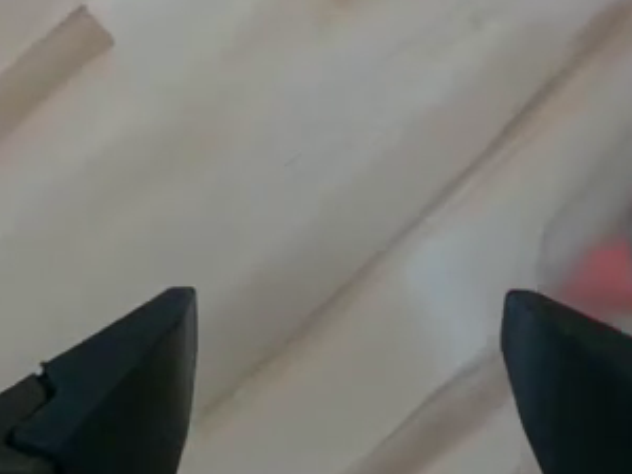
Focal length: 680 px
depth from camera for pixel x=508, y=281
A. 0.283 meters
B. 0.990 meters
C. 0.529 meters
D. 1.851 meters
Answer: A
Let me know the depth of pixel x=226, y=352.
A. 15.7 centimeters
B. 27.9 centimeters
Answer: B
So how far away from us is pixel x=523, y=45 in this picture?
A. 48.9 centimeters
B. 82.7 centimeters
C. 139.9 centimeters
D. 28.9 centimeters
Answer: D
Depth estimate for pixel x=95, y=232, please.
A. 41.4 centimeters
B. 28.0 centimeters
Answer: B
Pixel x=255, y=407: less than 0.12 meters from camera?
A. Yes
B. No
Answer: B
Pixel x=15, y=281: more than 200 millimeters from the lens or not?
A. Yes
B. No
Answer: A
